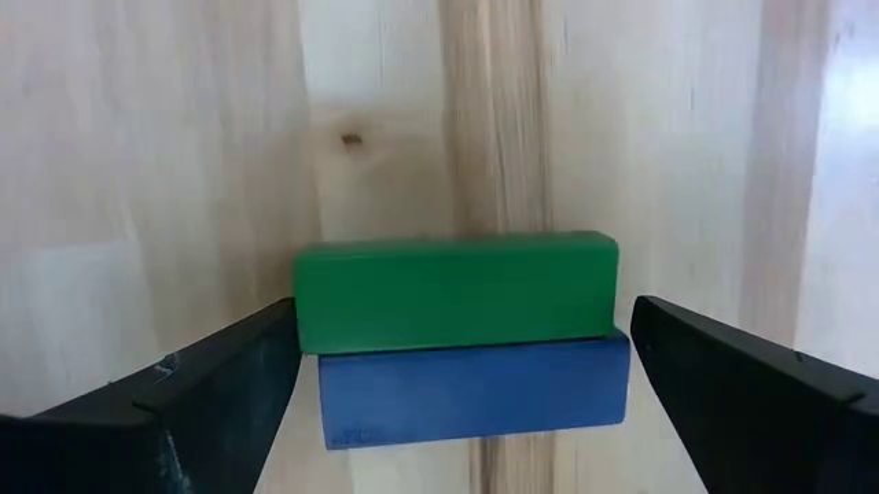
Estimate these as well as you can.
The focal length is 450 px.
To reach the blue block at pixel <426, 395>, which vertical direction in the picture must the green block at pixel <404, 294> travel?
Down
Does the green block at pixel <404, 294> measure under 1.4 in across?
Yes
